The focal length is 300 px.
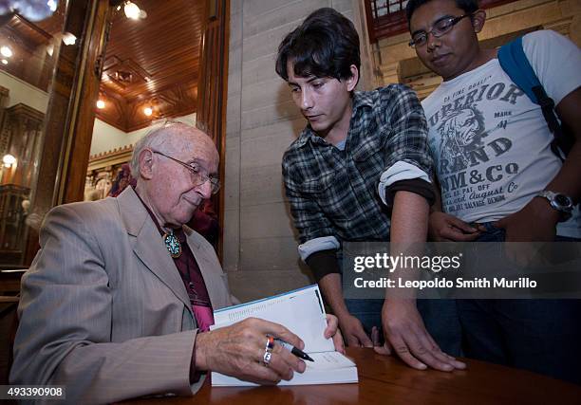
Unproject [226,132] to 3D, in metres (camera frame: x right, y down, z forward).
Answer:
(-0.52, -0.57, 2.48)

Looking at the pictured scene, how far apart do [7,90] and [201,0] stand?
2.76 metres

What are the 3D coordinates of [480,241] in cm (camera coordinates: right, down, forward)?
(65, 13, 104)

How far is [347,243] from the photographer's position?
1.36 metres

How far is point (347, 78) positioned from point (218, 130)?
146 cm

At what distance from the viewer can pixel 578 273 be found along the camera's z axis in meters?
0.88

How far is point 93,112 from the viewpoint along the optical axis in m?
3.02

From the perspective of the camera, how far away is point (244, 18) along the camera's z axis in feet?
8.52

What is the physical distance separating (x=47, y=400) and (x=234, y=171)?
1.85 metres

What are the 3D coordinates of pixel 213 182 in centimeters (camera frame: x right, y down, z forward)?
(-38, -10, 149)

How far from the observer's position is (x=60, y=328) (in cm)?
71

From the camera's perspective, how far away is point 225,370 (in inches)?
25.5

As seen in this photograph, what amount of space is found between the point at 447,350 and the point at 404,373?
43cm

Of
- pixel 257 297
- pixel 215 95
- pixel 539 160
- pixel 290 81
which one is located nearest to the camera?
pixel 539 160

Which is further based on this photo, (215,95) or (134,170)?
(215,95)

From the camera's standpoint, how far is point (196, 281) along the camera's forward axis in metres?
1.30

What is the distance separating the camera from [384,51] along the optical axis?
4.65 meters

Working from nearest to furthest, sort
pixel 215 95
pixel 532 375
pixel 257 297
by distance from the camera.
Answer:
pixel 532 375 → pixel 257 297 → pixel 215 95

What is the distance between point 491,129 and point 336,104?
0.58 meters

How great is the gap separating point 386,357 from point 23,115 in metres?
3.78

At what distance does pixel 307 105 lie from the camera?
1233mm

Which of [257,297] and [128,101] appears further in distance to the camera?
[128,101]

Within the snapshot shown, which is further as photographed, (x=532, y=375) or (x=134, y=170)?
(x=134, y=170)
